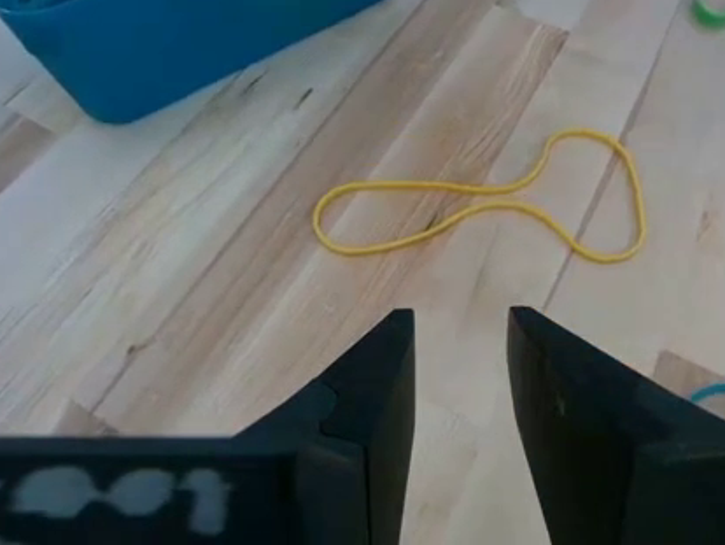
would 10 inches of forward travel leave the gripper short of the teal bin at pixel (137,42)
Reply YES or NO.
NO
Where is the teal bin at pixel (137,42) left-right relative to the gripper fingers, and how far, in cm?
left 12.1
